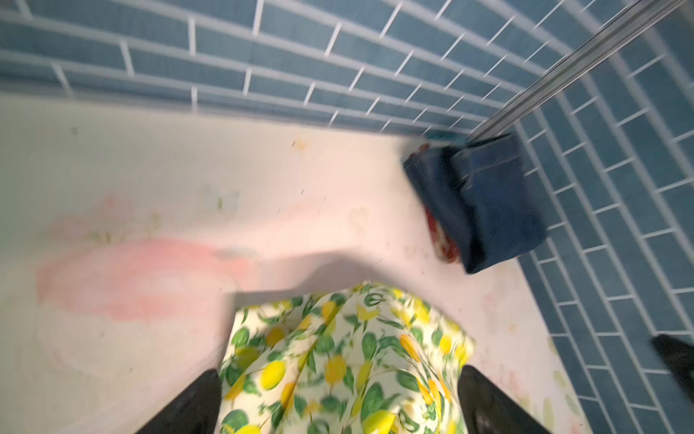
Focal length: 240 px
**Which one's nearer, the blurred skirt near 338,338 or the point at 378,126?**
The blurred skirt near 338,338.

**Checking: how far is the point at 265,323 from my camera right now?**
Roughly 26.5 cm.

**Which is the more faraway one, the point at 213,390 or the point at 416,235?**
The point at 416,235.

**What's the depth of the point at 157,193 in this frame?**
Roughly 26.3 cm.

